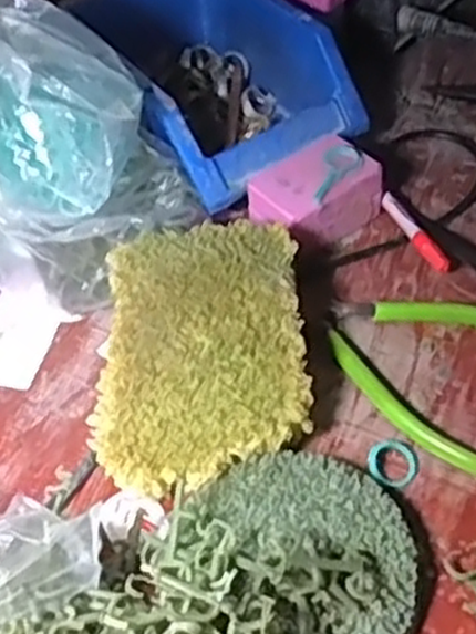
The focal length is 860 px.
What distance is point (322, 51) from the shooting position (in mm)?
509

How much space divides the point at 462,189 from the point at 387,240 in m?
0.069

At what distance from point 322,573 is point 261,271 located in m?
0.153

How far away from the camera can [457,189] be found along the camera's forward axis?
523 mm

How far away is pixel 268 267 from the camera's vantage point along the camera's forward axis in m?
0.428

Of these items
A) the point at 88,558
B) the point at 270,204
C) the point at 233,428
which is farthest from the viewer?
the point at 270,204

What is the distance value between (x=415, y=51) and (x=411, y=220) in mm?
189

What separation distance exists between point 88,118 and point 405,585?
0.260m

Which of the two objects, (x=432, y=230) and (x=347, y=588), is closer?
(x=347, y=588)

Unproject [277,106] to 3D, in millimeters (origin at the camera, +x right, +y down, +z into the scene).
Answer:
(27, -145, 585)

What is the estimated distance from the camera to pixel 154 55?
59.2cm

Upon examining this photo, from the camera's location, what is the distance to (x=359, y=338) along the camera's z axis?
0.452m

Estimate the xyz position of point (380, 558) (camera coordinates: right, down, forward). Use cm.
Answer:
(5.8, 9.8, 35.1)

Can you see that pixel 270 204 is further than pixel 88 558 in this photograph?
Yes

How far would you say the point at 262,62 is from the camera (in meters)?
0.579

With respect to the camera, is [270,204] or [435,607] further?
[270,204]

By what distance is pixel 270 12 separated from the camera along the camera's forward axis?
54.4 cm

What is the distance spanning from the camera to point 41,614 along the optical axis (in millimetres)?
315

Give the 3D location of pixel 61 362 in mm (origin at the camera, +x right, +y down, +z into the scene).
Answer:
(-92, 23, 458)

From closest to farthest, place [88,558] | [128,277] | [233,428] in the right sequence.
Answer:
[88,558]
[233,428]
[128,277]

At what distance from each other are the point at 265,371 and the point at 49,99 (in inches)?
6.68

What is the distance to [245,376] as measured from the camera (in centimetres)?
39.4

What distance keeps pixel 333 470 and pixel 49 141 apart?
21.1 cm
